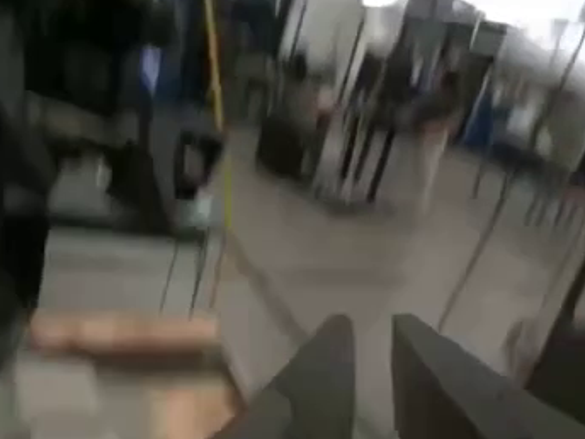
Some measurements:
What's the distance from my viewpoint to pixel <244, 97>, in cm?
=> 578.7cm.
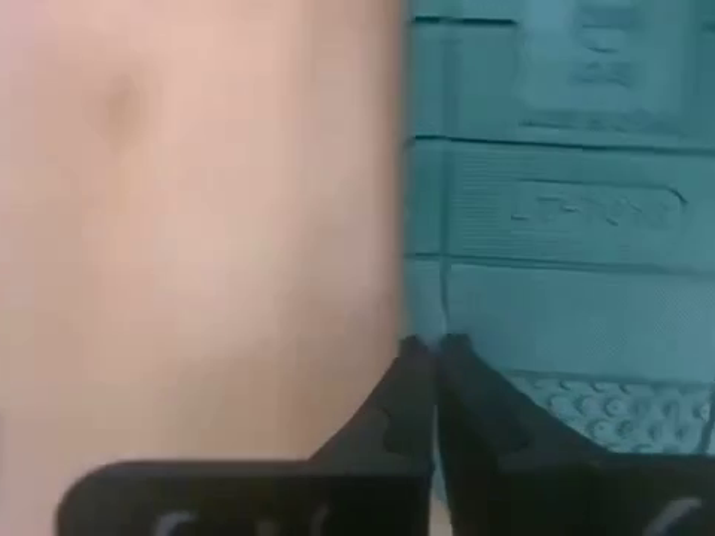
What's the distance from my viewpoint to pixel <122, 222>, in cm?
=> 14.8cm.
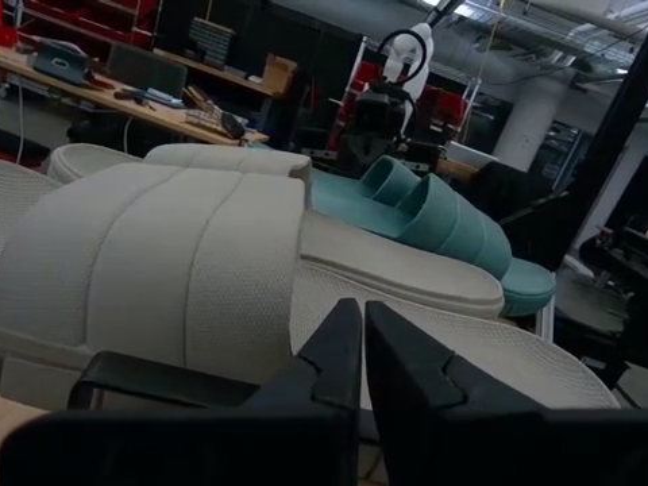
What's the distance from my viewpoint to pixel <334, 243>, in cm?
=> 24.2cm.
